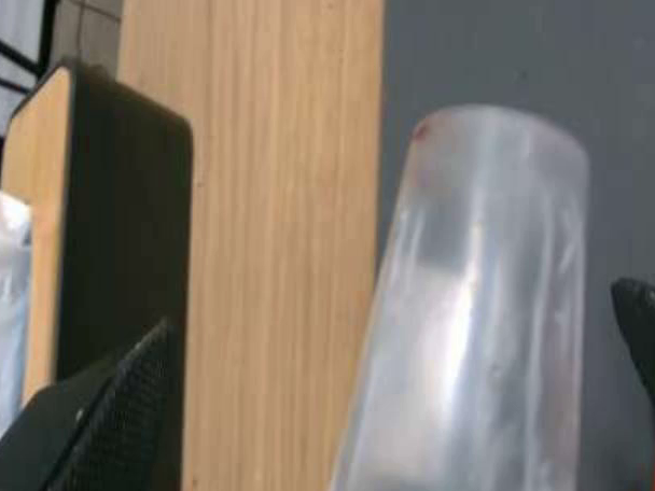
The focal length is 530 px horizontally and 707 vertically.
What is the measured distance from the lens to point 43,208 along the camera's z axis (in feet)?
0.98

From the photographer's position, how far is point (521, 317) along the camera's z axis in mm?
155

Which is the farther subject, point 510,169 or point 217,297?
point 217,297

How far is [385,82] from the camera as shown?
10.69 inches

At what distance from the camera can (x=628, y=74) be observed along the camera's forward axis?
19.4cm

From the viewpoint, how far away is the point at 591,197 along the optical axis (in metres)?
0.20

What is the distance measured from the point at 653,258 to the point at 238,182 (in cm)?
23.9

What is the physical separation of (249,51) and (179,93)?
7.8 centimetres

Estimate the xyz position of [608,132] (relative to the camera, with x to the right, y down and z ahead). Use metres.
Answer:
(0.108, -0.032, 0.197)

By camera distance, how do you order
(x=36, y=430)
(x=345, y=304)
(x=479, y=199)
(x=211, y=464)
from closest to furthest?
(x=36, y=430)
(x=479, y=199)
(x=345, y=304)
(x=211, y=464)

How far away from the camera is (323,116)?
0.30 m

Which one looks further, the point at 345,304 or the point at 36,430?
the point at 345,304

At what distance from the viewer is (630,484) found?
0.18 metres

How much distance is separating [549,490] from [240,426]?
211 mm

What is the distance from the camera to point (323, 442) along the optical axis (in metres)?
0.27

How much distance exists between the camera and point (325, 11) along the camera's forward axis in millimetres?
305

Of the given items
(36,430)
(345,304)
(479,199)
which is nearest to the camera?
(36,430)

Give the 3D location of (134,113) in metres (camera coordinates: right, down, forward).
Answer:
(-0.118, -0.060, 0.325)

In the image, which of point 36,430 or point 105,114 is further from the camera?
point 105,114

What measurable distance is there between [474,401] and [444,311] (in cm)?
2.3

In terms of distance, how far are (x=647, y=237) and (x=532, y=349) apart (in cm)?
6.8

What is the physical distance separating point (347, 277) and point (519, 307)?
5.13 inches

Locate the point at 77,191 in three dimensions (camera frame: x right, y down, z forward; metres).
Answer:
(-0.137, -0.022, 0.291)
